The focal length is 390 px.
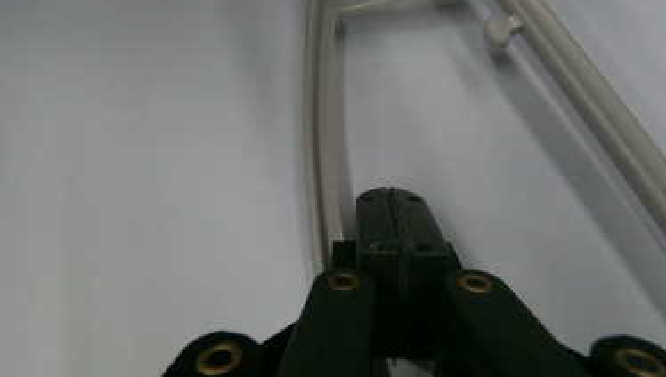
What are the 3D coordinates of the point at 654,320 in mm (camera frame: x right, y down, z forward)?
(86, 36, 99)

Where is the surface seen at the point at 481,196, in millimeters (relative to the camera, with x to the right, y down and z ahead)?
(50, 3, 127)

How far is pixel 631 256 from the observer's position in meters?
0.108

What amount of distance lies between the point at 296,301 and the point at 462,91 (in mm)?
97

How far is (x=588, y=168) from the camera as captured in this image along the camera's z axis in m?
0.121

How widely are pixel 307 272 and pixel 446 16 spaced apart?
0.119 meters

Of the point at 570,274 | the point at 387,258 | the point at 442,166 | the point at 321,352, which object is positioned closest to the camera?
the point at 321,352

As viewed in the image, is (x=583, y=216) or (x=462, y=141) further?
(x=462, y=141)

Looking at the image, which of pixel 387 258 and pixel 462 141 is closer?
pixel 387 258

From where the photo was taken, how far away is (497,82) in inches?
5.61

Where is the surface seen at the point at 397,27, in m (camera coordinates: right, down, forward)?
(0.028, -0.068, 0.162)

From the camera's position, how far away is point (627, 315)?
0.333 ft

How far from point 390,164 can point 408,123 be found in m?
0.018

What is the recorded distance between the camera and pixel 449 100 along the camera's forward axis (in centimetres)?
14.5

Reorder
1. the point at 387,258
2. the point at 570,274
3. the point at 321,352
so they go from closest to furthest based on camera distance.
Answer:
the point at 321,352 → the point at 387,258 → the point at 570,274

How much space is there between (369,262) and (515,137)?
0.275ft

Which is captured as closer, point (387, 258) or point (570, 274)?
point (387, 258)

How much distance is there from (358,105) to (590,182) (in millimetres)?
85

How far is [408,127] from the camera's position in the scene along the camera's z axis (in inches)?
5.69

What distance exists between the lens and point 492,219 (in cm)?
12.3

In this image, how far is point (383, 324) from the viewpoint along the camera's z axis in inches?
3.12

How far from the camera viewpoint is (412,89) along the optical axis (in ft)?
0.494
